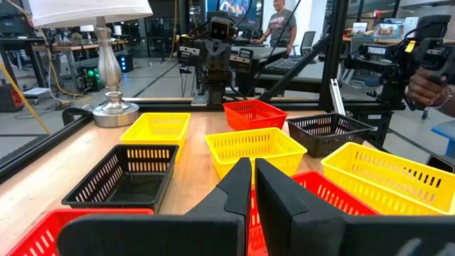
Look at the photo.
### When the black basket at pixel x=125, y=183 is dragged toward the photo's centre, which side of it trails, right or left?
Left

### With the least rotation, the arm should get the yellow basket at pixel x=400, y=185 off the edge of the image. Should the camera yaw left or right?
Left

